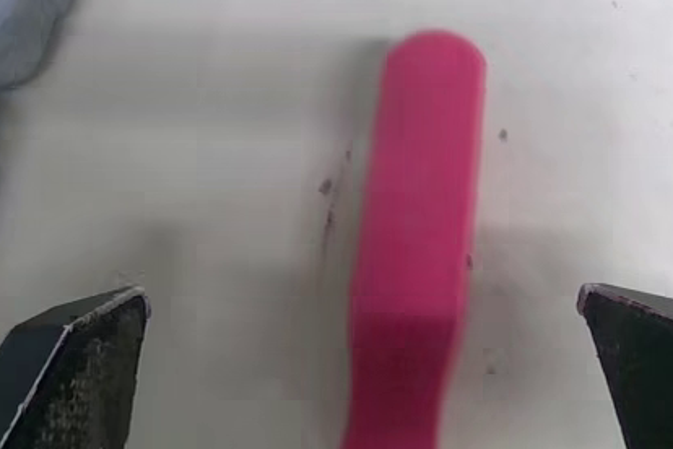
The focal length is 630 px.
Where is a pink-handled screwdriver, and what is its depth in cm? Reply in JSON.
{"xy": [410, 274], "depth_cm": 11.2}
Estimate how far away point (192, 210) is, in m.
0.128
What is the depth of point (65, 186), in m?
0.133
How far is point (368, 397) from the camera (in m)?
0.110
